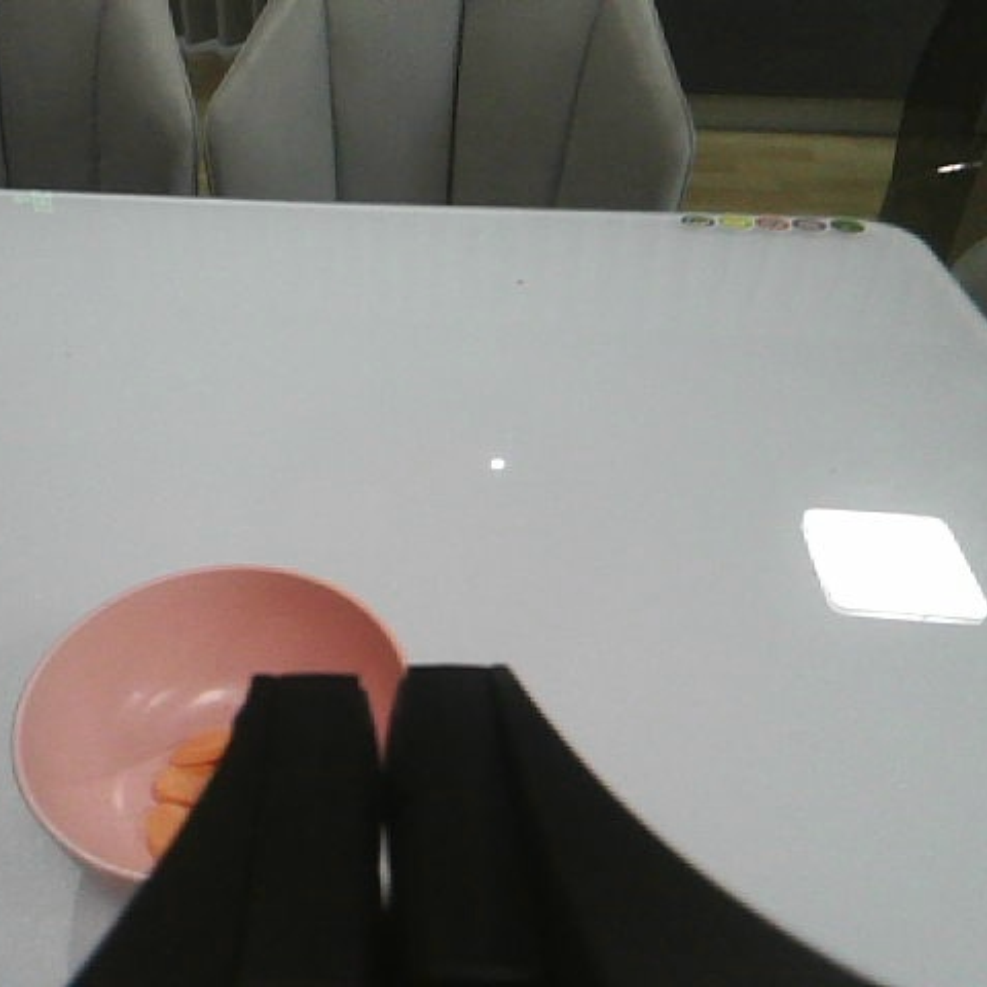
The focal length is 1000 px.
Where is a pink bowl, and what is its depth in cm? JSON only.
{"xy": [155, 669], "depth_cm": 39.2}
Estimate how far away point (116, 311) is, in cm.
67.6
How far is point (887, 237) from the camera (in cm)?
73.2
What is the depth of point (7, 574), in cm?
47.2
